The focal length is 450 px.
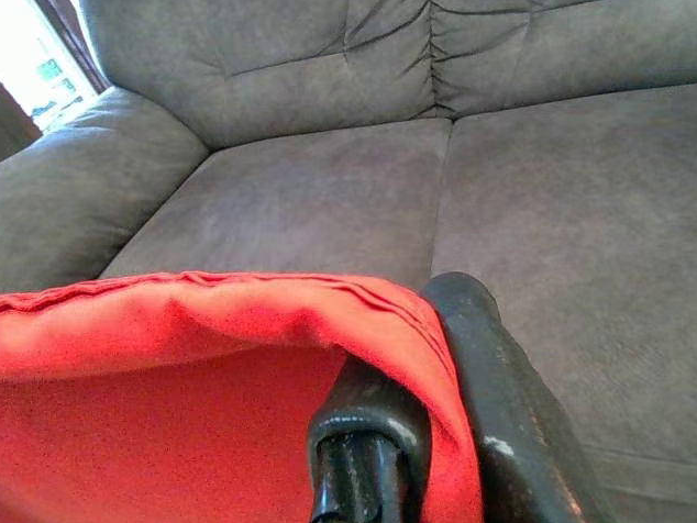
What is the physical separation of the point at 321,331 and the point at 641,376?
0.380 m

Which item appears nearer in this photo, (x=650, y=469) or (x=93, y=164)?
(x=650, y=469)

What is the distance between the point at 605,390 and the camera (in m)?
0.357

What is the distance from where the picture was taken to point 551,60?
629 millimetres

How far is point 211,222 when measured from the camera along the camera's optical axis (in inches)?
24.46

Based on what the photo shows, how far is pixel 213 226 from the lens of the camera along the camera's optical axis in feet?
2.003

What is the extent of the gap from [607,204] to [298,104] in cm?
51.7

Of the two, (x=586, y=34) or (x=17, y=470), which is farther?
(x=586, y=34)

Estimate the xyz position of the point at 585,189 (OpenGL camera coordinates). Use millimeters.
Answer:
(250, 76, -470)

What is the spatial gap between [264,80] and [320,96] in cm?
10.5

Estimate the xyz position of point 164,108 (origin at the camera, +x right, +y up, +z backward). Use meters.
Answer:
(-0.352, 0.293, -0.843)

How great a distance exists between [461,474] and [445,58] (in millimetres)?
736

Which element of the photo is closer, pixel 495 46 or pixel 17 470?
pixel 17 470

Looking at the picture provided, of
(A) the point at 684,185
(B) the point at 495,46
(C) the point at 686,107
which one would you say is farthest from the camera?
(B) the point at 495,46

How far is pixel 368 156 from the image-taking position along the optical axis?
2.141 feet

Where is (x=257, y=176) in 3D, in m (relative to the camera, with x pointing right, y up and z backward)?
(-0.141, 0.132, -0.689)

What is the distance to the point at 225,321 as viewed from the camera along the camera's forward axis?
0.067 m

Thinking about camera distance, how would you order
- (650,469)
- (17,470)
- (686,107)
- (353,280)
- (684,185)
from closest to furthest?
(353,280), (17,470), (650,469), (684,185), (686,107)

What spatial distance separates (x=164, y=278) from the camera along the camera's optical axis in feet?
0.264

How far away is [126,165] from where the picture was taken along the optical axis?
73.4cm

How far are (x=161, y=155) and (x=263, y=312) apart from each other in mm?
816

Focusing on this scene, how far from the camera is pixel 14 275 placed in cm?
54.9

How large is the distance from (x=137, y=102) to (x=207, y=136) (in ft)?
0.471
